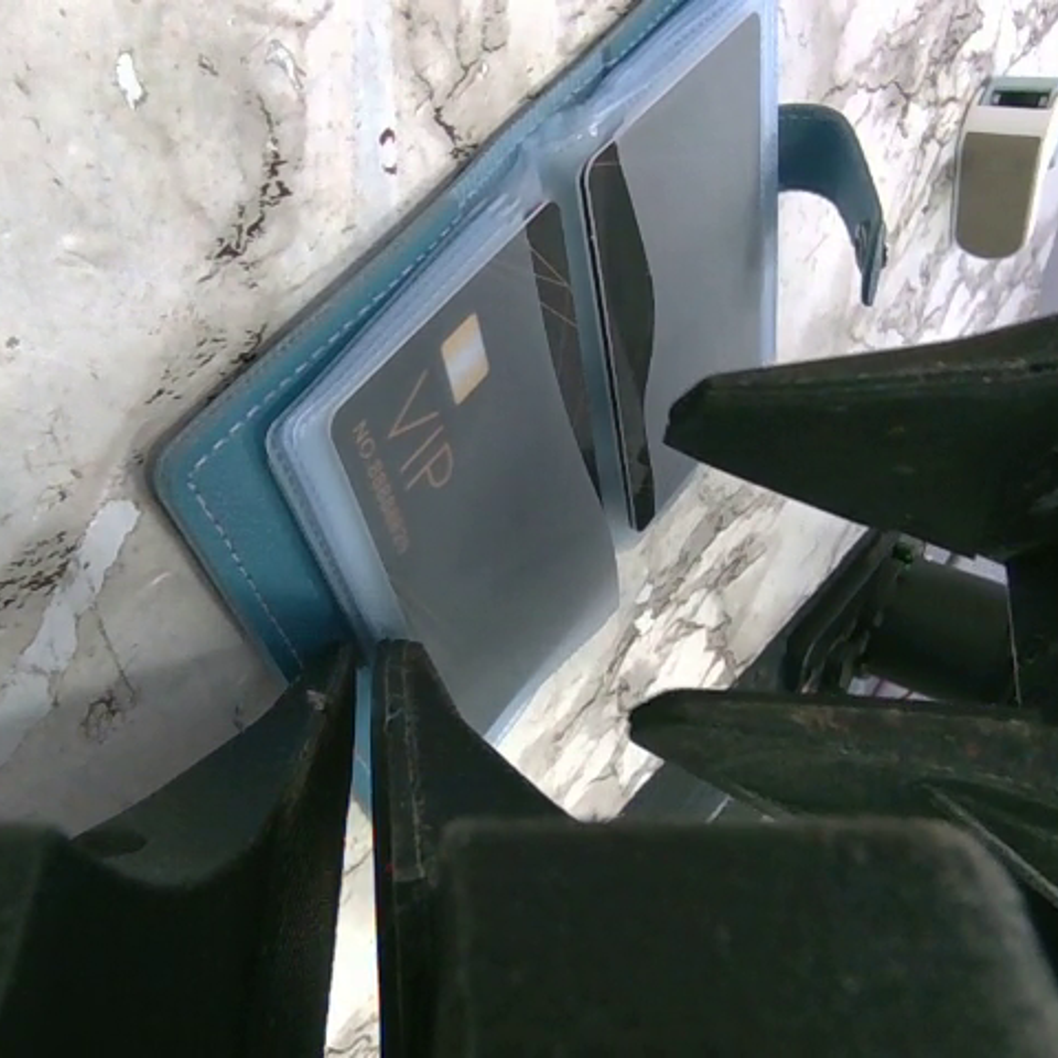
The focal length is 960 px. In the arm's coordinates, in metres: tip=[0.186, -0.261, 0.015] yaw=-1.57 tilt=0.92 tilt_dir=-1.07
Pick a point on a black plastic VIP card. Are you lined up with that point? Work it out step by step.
Black plastic VIP card: pixel (459, 430)
Going straight down, the gripper lands at: (329, 641)
Error right in the picture: about 0.018 m
Error up in the picture: about 0.034 m
Picture right, in the arm's axes = (cos(yaw), sin(yaw)) = (cos(-1.57), sin(-1.57)) = (0.001, -1.000)
Picture up, in the arm's axes = (-sin(yaw), cos(yaw)) = (1.000, 0.001)
Move = error right * picture right + error up * picture up = 0.018 * (0.001, -1.000) + 0.034 * (1.000, 0.001) = (0.034, -0.018) m
Target = tip + move = (0.186, -0.261) + (0.034, -0.018) = (0.220, -0.279) m
Length of the move = sqrt(0.034^2 + (-0.018)^2) = 0.038 m
Lined up (within 0.02 m)? 0.038 >= 0.02, so no
